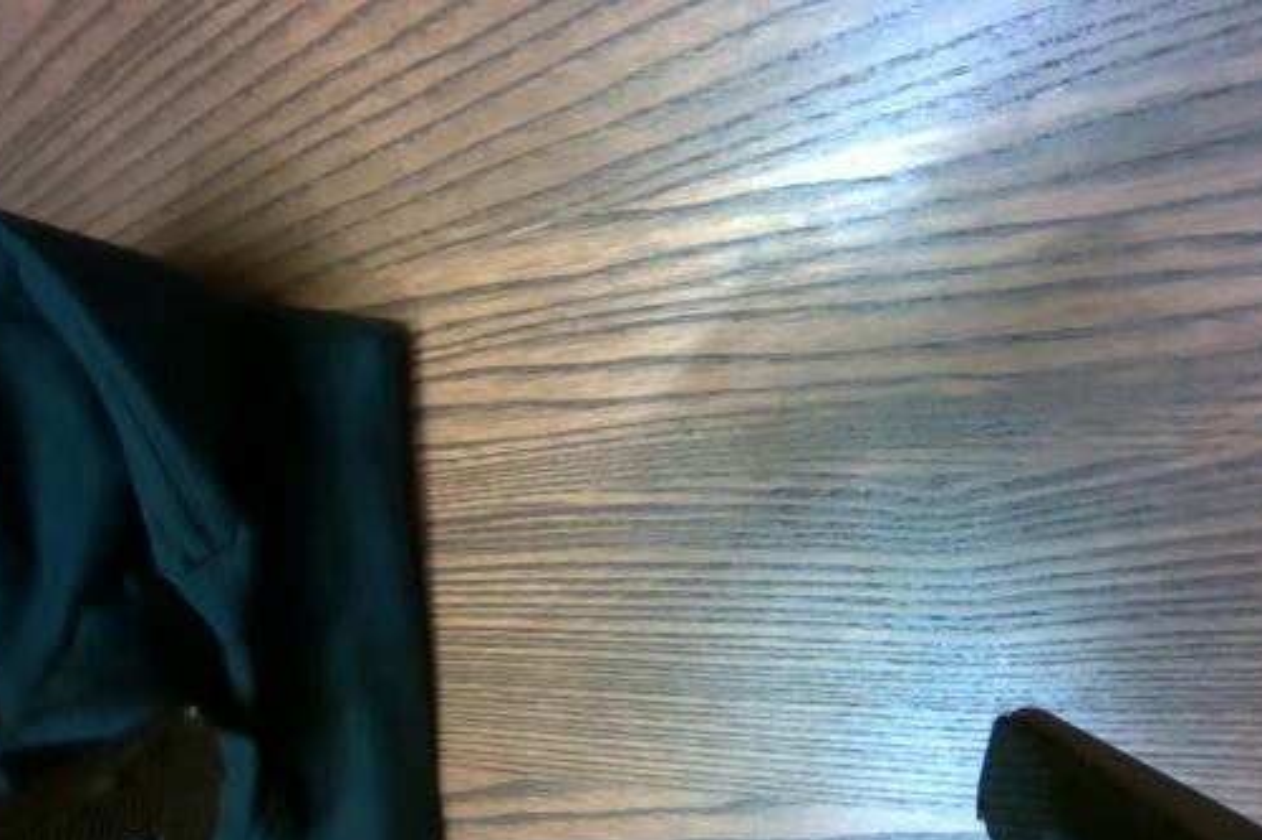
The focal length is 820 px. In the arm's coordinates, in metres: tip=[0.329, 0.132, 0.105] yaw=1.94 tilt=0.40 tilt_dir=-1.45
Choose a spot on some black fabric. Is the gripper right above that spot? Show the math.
Black fabric: pixel (145, 430)
Going straight down, the gripper lands at: (784, 453)
Gap right in the picture ≈ -0.133 m
Gap up in the picture ≈ 0.008 m
Picture right, in the arm's axes = (cos(yaw), sin(yaw)) = (cos(1.94), sin(1.94)) = (-0.361, 0.933)
Picture up, in the arm's axes = (-sin(yaw), cos(yaw)) = (-0.933, -0.361)
Move = gap right · picture right + gap up · picture up = -0.133 · (-0.361, 0.933) + 0.008 · (-0.933, -0.361) = (0.041, -0.127) m
New position = tip + move = (0.329, 0.132) + (0.041, -0.127) = (0.370, 0.005) m
Distance to move = √(0.041² + (-0.127)²) = 0.133 m
Lined up (within 0.02 m)? 0.133 ≥ 0.02, so no
